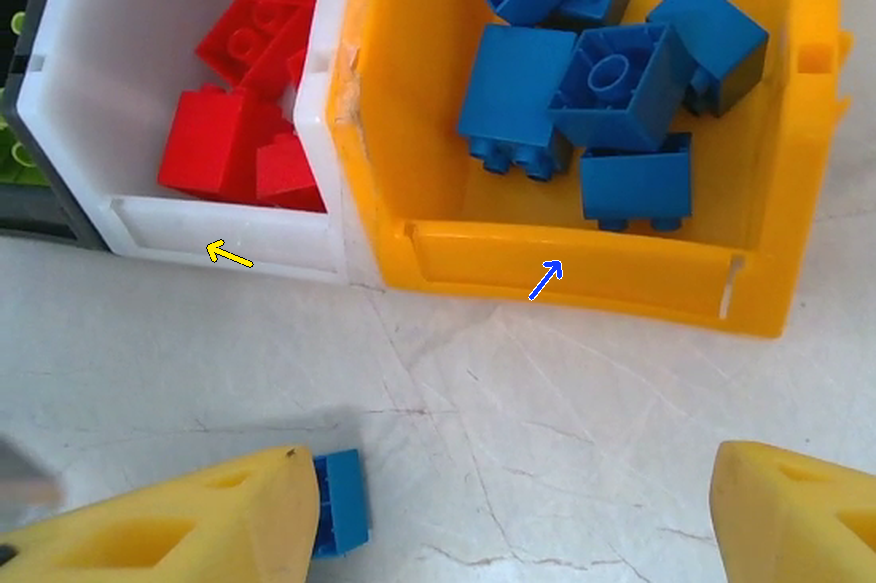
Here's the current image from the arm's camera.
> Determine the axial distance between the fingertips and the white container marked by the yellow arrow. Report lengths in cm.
13.0
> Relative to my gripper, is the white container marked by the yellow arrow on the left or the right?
left
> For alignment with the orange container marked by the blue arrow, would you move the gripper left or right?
right
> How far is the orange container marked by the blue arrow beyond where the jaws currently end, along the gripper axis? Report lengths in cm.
8.8
